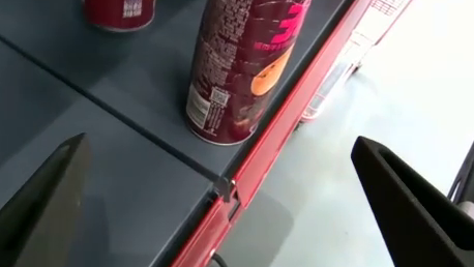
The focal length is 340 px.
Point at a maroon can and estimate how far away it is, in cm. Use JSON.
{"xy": [257, 6], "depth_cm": 17.8}
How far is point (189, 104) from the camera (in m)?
0.271
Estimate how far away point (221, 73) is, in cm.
22.2
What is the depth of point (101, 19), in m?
0.306
